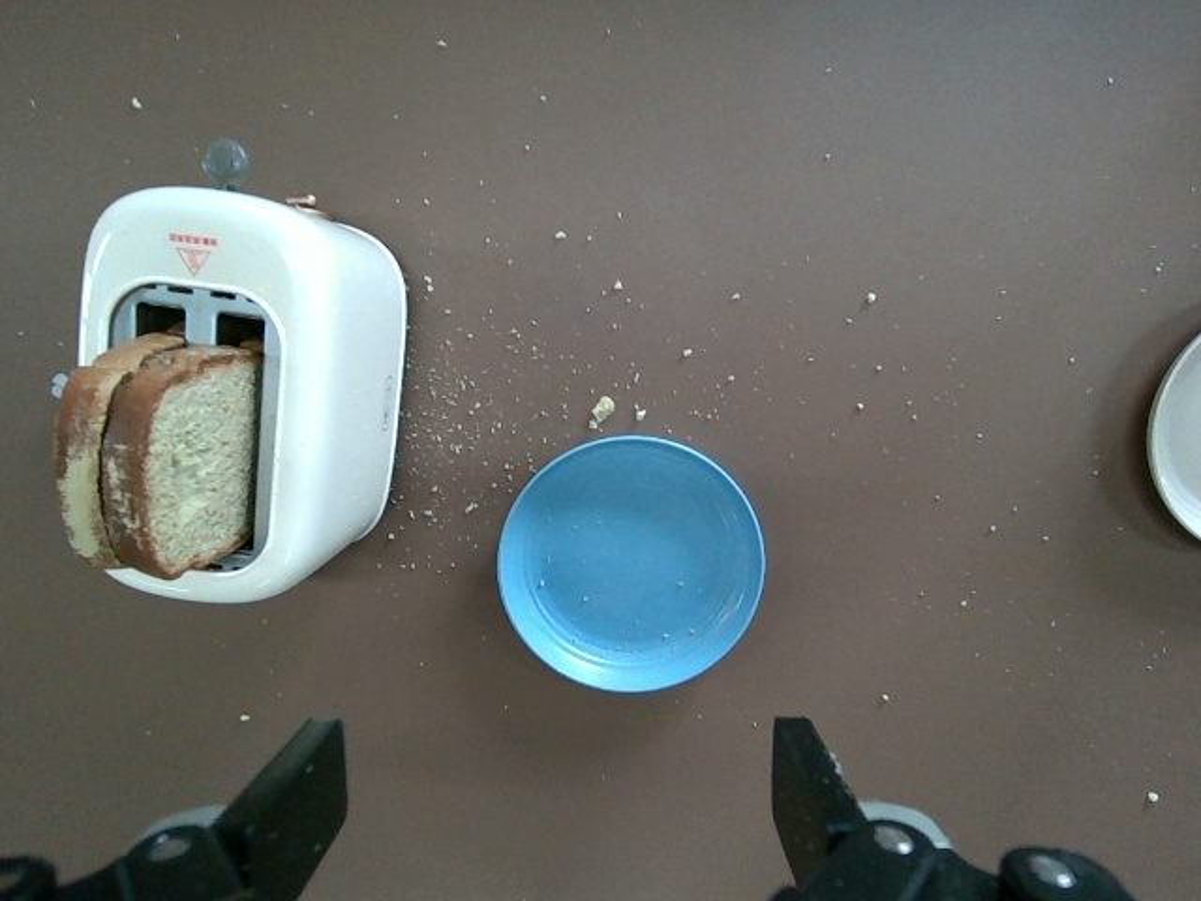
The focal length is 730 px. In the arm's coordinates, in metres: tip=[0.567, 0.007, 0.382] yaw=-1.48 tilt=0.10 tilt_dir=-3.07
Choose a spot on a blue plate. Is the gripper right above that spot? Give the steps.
Blue plate: at (631, 567)
Where the gripper would land: (593, 447)
Error right in the picture ≈ 0.026 m
Error up in the picture ≈ -0.098 m
Picture right, in the arm's axes = (cos(yaw), sin(yaw)) = (cos(-1.48), sin(-1.48)) = (0.091, -0.996)
Picture up, in the arm's axes = (-sin(yaw), cos(yaw)) = (0.996, 0.091)
Move = error right × picture right + error up × picture up = 0.026 × (0.091, -0.996) + (-0.098) × (0.996, 0.091) = (-0.095, -0.035) m
Target = tip + move = (0.567, 0.007) + (-0.095, -0.035) = (0.472, -0.028) m
Distance to move = √((-0.095)² + (-0.035)²) = 0.101 m
Lined up (within 0.02 m)? 0.101 ≥ 0.02, so no
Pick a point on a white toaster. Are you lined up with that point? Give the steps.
White toaster: at (239, 267)
Where the gripper would land: (593, 447)
Error right in the picture ≈ -0.174 m
Error up in the picture ≈ 0.122 m
Picture right, in the arm's axes = (cos(yaw), sin(yaw)) = (cos(-1.48), sin(-1.48)) = (0.091, -0.996)
Picture up, in the arm's axes = (-sin(yaw), cos(yaw)) = (0.996, 0.091)
Move = error right × picture right + error up × picture up = -0.174 × (0.091, -0.996) + 0.122 × (0.996, 0.091) = (0.106, 0.184) m
Target = tip + move = (0.567, 0.007) + (0.106, 0.184) = (0.673, 0.191) m
Distance to move = √(0.106² + 0.184²) = 0.212 m
Lined up (within 0.02 m)? 0.212 ≥ 0.02, so no
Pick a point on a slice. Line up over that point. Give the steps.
Slice: at (181, 436)
Where the gripper would land: (593, 447)
Error right in the picture ≈ -0.186 m
Error up in the picture ≈ 0.043 m
Picture right, in the arm's axes = (cos(yaw), sin(yaw)) = (cos(-1.48), sin(-1.48)) = (0.091, -0.996)
Picture up, in the arm's axes = (-sin(yaw), cos(yaw)) = (0.996, 0.091)
Move = error right × picture right + error up × picture up = -0.186 × (0.091, -0.996) + 0.043 × (0.996, 0.091) = (0.026, 0.189) m
Target = tip + move = (0.567, 0.007) + (0.026, 0.189) = (0.593, 0.196) m
Distance to move = √(0.026² + 0.189²) = 0.191 m
Lined up already (within 0.02 m)? 0.191 ≥ 0.02, so no
